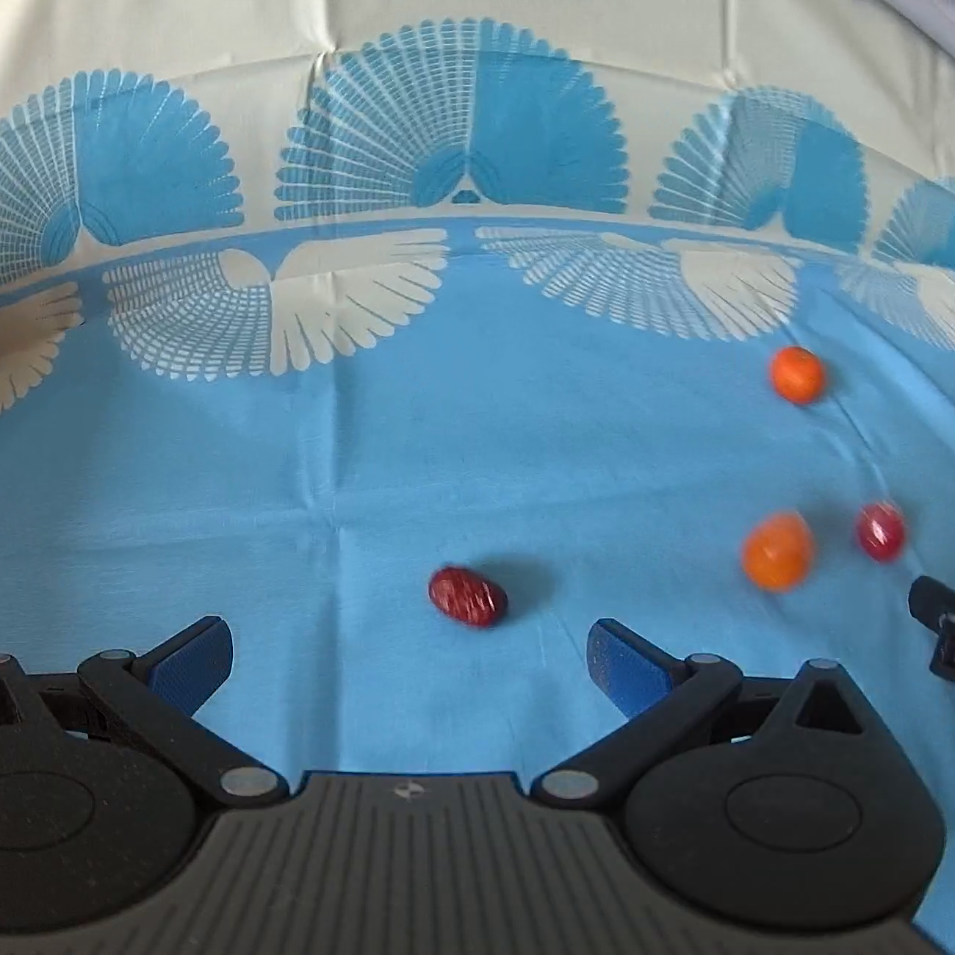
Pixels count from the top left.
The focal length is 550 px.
Prompt: How wide must the gripper open to fit around the wrinkled dark-red date at [463, 595]?
[a] 2 centimeters
[b] 5 centimeters
Response: [a]

Prompt: Measure the wrinkled dark-red date at [463, 595] for me, longest side.
[a] 2 centimeters
[b] 3 centimeters
Response: [b]

Prompt: Give me the range from the camera to the wrinkled dark-red date at [463, 595].
[a] 22 centimeters
[b] 11 centimeters
[c] 5 centimeters
Response: [a]

Prompt: So how far away from us is the orange fruit at [778, 552] in this picture?
[a] 20 centimeters
[b] 41 centimeters
[c] 5 centimeters
[d] 10 centimeters
Response: [a]

